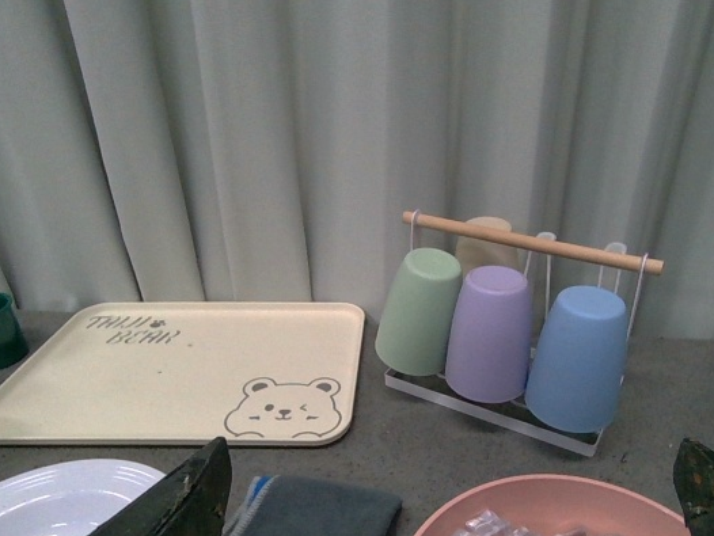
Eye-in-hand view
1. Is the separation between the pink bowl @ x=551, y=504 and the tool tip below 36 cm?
Yes
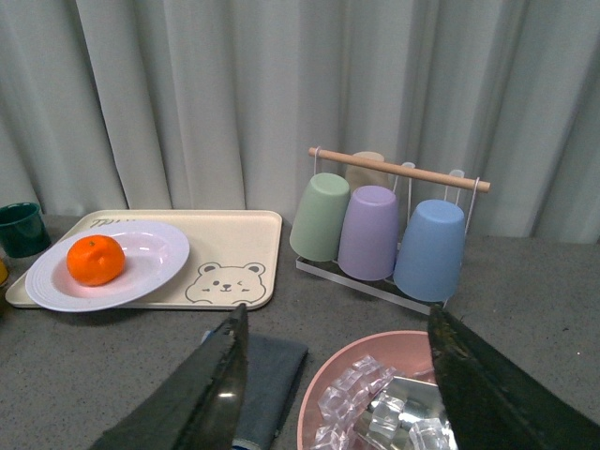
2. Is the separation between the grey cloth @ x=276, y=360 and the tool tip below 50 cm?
Yes
